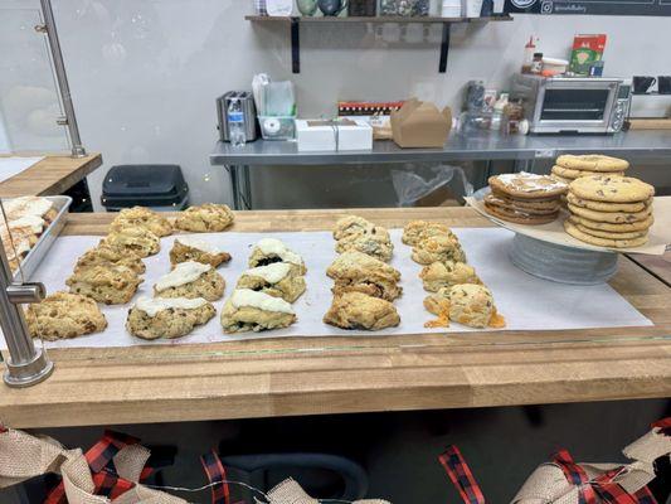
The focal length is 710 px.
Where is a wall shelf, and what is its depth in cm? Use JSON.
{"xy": [317, 20], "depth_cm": 300.7}
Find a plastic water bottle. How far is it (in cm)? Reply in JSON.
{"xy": [236, 124], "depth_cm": 288.3}
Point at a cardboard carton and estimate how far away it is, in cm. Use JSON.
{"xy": [421, 125], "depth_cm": 279.7}
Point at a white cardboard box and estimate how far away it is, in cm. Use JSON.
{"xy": [334, 135], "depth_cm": 278.1}
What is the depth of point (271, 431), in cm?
154.2
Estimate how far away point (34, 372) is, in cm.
143.1
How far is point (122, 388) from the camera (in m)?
1.419
